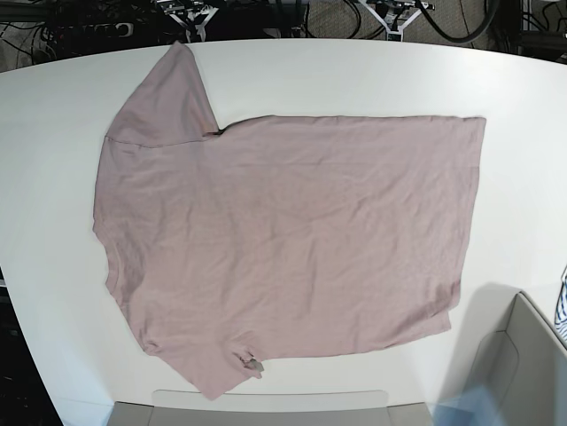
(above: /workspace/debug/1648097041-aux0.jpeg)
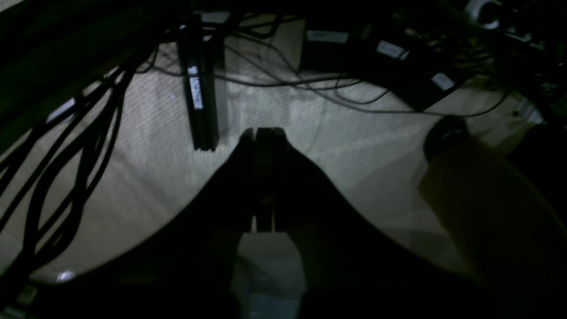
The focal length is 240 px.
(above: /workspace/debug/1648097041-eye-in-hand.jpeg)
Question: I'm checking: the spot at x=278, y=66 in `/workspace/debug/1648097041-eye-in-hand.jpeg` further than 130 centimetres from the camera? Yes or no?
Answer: No.

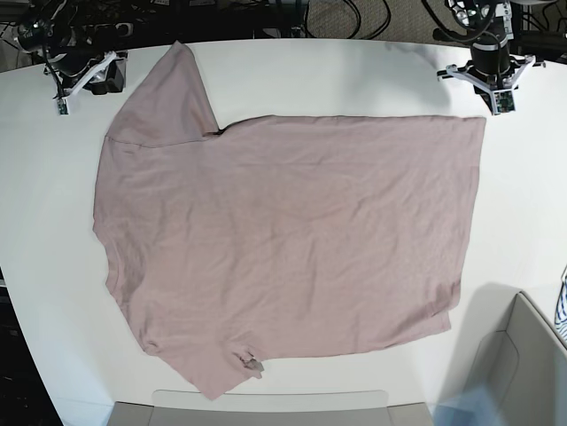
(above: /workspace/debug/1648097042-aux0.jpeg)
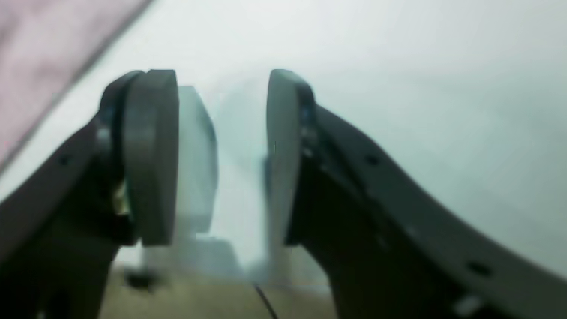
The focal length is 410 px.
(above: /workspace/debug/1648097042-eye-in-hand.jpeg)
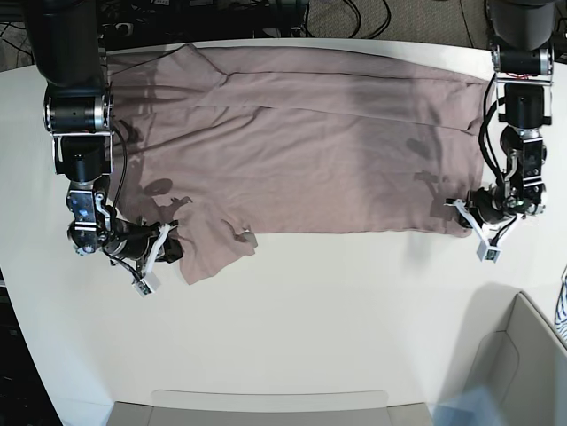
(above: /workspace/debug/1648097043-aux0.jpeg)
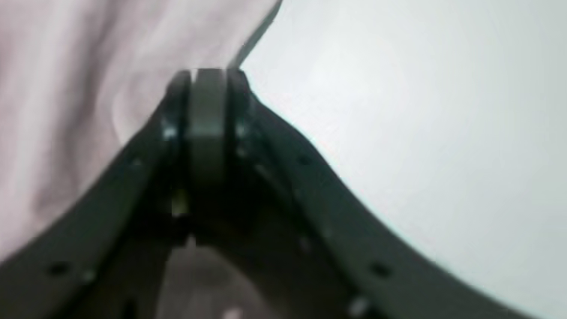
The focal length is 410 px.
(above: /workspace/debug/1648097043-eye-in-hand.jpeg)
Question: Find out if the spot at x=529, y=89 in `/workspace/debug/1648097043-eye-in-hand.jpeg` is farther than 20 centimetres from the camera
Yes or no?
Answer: No.

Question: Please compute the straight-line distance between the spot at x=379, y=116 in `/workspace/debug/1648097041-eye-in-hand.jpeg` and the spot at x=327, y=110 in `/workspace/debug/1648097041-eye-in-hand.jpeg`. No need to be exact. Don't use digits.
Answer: Fourteen centimetres.

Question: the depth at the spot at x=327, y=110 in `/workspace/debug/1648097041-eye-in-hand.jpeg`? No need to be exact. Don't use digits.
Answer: Sixty-three centimetres.

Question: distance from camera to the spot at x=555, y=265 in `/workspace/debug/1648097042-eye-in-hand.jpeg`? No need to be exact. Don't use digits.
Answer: Thirteen centimetres.

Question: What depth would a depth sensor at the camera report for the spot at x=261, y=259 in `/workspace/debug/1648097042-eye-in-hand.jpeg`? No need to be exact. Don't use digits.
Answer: Fourteen centimetres.

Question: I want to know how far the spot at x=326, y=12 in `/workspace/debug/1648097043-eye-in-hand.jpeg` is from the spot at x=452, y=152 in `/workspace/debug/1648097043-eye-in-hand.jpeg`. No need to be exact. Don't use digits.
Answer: Five centimetres.

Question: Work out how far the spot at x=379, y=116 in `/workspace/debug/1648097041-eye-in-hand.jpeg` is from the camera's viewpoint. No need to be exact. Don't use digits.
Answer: Sixty-four centimetres.

